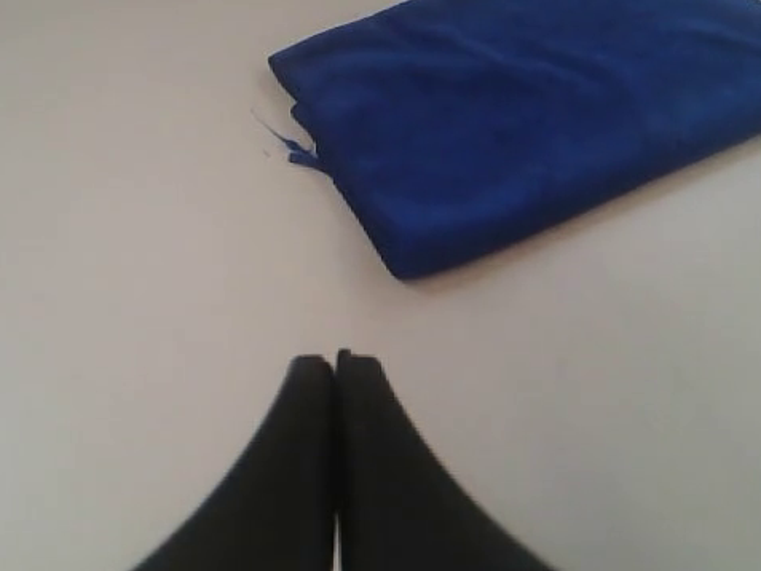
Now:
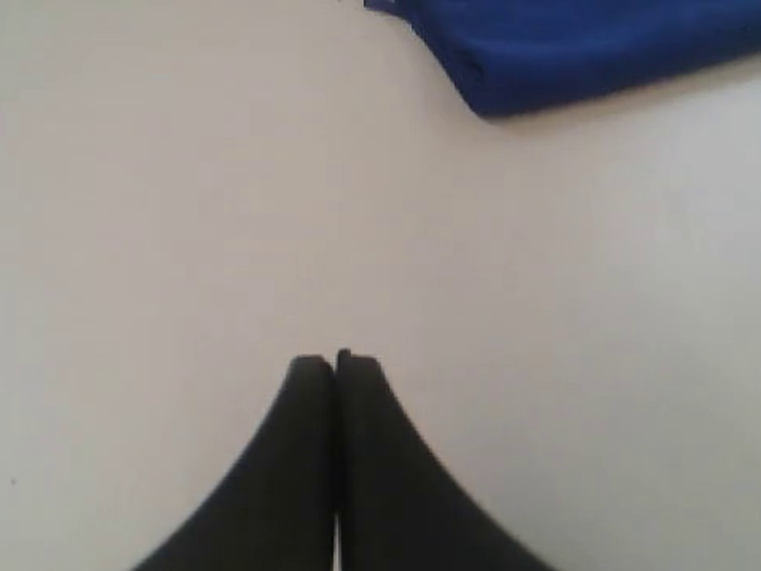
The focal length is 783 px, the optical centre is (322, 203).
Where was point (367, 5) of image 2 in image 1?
[293, 161]
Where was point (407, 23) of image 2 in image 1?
[329, 178]
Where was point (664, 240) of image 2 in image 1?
[549, 396]
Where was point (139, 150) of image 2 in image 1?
[103, 337]
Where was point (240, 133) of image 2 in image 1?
[190, 310]
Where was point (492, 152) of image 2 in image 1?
[407, 315]
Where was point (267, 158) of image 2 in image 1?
[216, 337]
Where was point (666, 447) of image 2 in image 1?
out of view
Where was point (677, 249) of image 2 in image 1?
[559, 406]
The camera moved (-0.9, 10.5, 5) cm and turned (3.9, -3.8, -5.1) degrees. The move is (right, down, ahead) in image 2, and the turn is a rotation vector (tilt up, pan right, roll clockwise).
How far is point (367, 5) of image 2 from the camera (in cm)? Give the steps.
Same point in image 1: (293, 161)
Lens distortion: small
Without the rotation = (293, 161) rotated by (-3.9, 3.8, 5.1) degrees = (346, 214)
Shift in y = 214 - 5 = 209 px
Pixels from centre = 214 - 203 = 11 px
Depth = (focal length * move down - pixels from centre * move ahead) / shift = (783 * 10.5 - 11 * 5) / 209 = (8221.5 - 55) / 209 = 8166.5 / 209 = 39.1 cm
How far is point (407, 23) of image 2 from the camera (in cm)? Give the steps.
Same point in image 1: (329, 178)
Lens distortion: small
Without the rotation = (329, 178) rotated by (-3.9, 3.8, 5.1) degrees = (381, 234)
Shift in y = 234 - 23 = 211 px
Pixels from centre = 234 - 203 = 31 px
Depth = (focal length * move down - pixels from centre * move ahead) / shift = (783 * 10.5 - 31 * 5) / 211 = (8221.5 - 155) / 211 = 8066.5 / 211 = 38.2 cm
